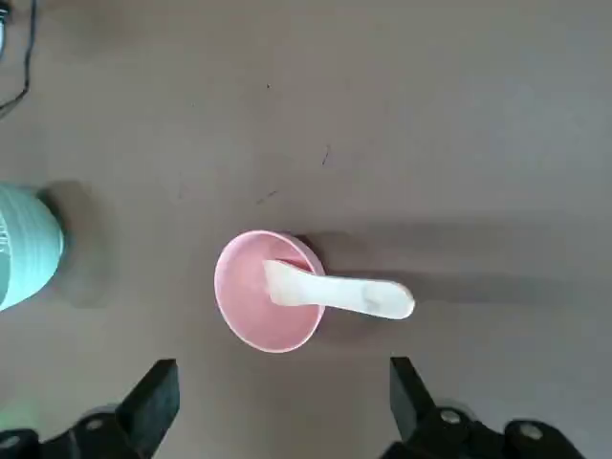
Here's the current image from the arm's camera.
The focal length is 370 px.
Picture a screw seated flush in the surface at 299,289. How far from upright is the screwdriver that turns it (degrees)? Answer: ~33°
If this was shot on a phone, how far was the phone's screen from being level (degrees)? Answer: ~28°
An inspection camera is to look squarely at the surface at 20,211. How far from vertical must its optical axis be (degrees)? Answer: ~71°
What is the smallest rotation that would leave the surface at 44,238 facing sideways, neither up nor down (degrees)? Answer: ~26°
